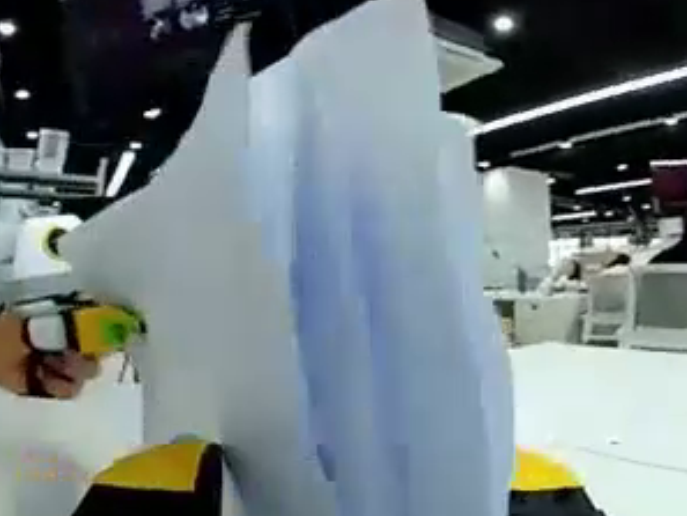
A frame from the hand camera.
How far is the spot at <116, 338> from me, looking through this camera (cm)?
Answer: 26.0 centimeters
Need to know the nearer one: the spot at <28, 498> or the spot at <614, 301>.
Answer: the spot at <28, 498>
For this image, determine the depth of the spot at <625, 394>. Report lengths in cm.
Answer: 58.8 centimeters
